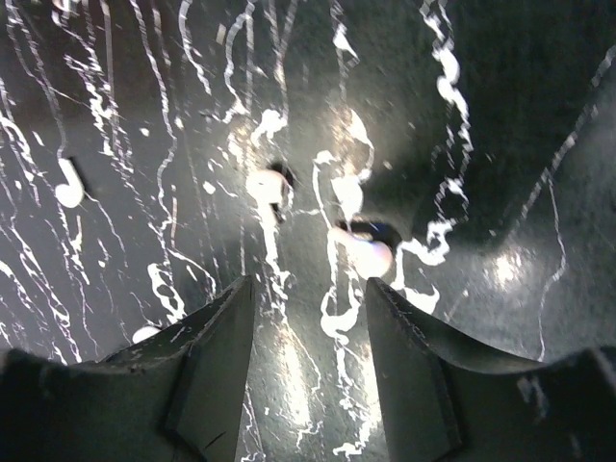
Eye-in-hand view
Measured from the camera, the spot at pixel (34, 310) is 14.5 inches away.
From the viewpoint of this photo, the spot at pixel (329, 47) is 5.8 inches away.
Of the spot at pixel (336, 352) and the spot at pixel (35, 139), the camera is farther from the spot at pixel (35, 139).
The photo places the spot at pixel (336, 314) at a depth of 8.0 inches.
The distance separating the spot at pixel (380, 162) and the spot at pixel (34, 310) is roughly 15.1 inches.
